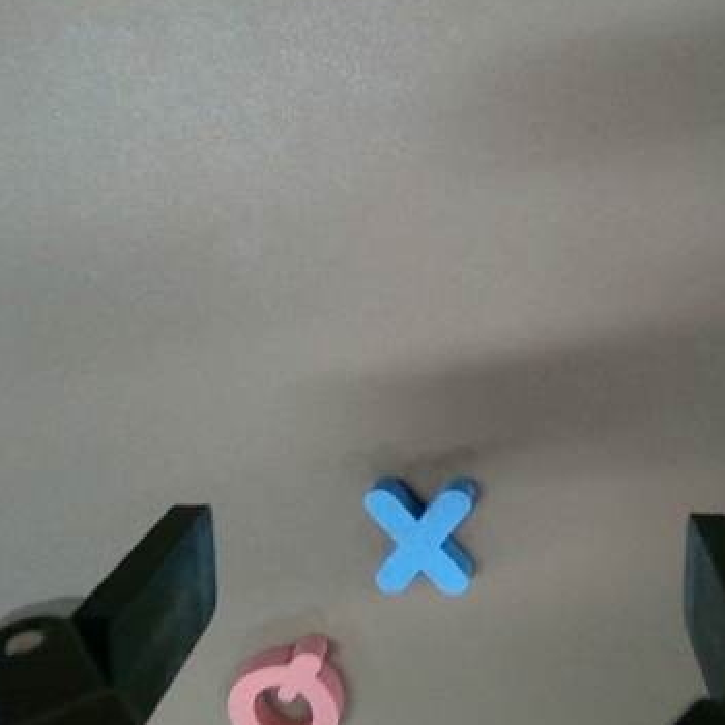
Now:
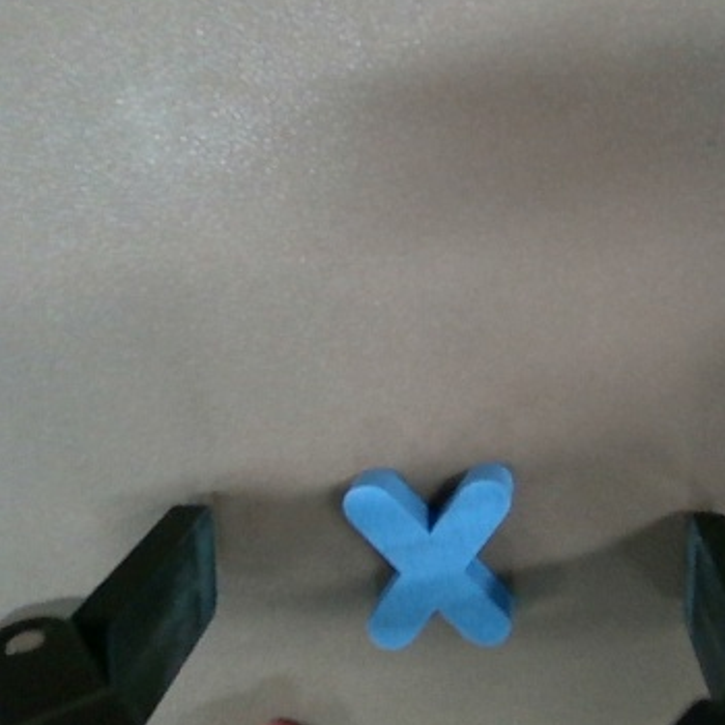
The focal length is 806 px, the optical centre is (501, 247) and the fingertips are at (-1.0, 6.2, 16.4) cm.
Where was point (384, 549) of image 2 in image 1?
[387, 528]
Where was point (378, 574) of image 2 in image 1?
[382, 542]
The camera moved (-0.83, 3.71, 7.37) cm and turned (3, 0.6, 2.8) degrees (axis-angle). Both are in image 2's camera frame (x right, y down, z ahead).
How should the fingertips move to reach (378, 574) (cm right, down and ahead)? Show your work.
Match in image 1: (382, 542)
Lens distortion: small, but the shift is too small to rely on once the turn is undone
Estimated depth ≈ 14.8 cm
Right of the camera = (x - centre x) * depth / focal length = (378 - 501) * 14.8 / 806 = -2.3 cm
Down from the camera = (y - centre y) * depth / focal length = (574 - 247) * 14.8 / 806 = 6.0 cm
Offset = (right, down, depth) - fingertips = (-2.3, 6.0, 14.8) - (-1.0, 6.2, 16.4) = (-1.3, -0.2, -1.6) cm
Would the fingertips close on that exact spot? yes
